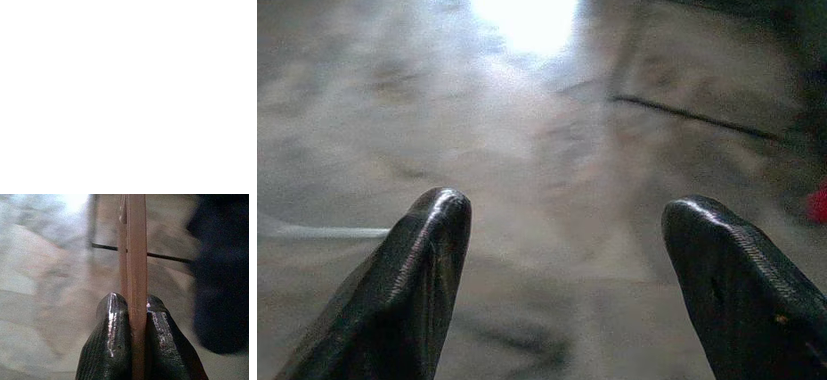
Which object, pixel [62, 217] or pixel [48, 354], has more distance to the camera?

pixel [62, 217]

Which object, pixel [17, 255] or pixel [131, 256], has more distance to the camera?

pixel [17, 255]

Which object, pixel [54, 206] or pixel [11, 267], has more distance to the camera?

pixel [54, 206]

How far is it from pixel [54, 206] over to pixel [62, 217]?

4.4 inches

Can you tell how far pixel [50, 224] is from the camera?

39.0 inches

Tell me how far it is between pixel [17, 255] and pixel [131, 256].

36.9 inches

